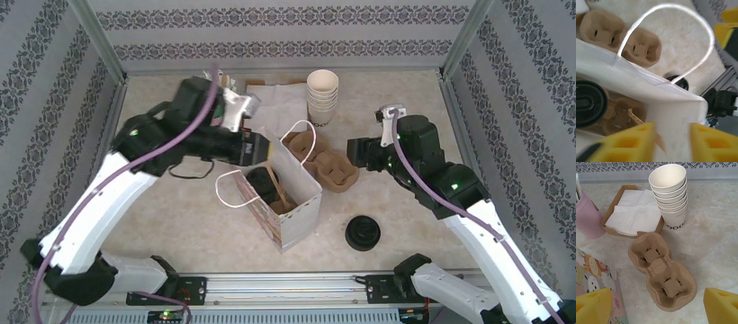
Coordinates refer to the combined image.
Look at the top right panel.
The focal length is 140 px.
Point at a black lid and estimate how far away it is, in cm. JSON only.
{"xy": [582, 103], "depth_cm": 24.8}
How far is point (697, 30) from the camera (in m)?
0.657
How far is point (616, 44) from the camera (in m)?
0.376
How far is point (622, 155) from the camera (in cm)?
5.9
